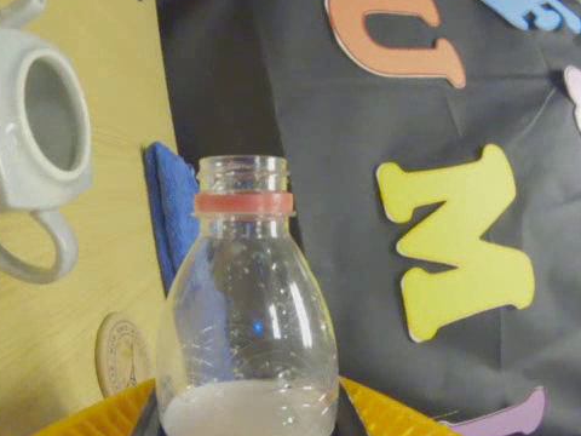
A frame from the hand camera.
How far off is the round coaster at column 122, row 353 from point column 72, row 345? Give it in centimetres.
5.4 cm
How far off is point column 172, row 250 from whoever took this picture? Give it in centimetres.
38.6 cm
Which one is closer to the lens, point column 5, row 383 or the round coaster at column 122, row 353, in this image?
Point column 5, row 383
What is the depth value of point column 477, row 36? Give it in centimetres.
80.3 cm
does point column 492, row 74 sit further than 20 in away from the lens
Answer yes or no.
Yes
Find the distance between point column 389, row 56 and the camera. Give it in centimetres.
74.3 cm
